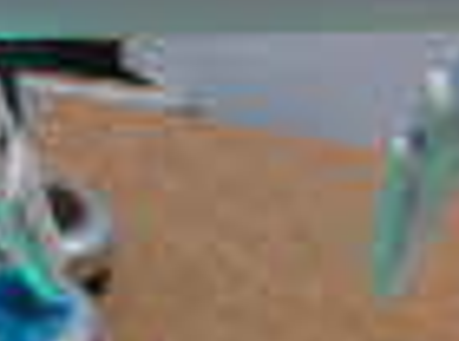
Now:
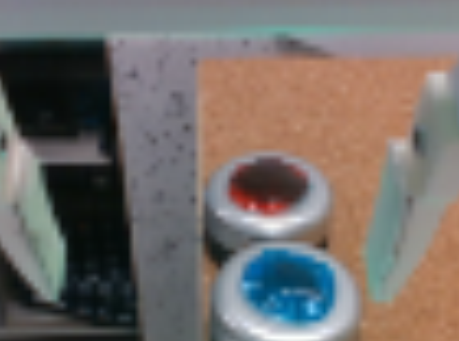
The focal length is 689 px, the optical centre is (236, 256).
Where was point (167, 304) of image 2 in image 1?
out of view
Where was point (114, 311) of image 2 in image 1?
out of view
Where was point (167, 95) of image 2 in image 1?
hidden
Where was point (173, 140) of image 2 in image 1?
hidden
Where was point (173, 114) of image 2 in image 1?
hidden
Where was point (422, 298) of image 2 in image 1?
out of view
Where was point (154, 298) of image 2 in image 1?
out of view
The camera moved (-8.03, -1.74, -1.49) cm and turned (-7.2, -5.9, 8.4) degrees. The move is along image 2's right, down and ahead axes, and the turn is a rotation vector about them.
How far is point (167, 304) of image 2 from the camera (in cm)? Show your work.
Same point in image 1: out of view, so can't triangulate
Depth by eye ≈ 150.8 cm
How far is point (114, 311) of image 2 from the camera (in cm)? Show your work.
Same point in image 1: out of view, so can't triangulate
Depth by eye ≈ 189.7 cm
